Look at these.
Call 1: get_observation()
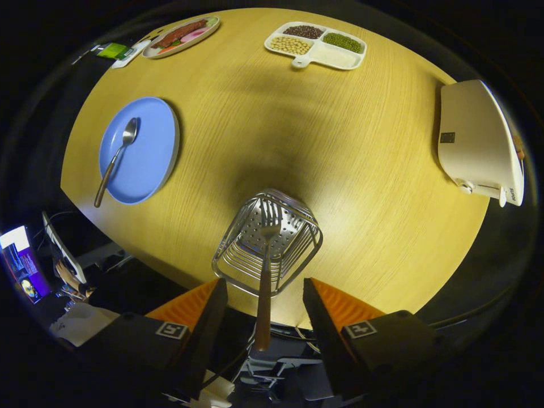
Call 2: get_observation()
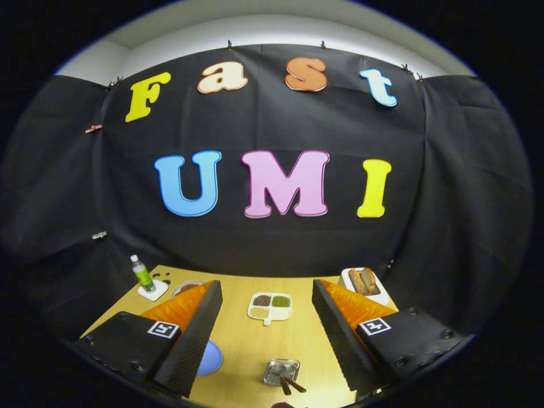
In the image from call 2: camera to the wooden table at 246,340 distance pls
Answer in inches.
around 16.4 in
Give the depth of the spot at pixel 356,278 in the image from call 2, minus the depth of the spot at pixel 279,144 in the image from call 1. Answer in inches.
9.5 in
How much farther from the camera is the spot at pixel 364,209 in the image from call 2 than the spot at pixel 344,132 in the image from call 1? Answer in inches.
22.3 in
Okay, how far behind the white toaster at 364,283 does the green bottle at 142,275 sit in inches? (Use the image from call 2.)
around 5.7 in
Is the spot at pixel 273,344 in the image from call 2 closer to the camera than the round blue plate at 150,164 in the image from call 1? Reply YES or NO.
NO
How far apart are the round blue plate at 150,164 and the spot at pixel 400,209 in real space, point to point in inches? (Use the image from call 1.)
around 15.5 in
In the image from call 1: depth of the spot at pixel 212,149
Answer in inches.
around 9.5 in
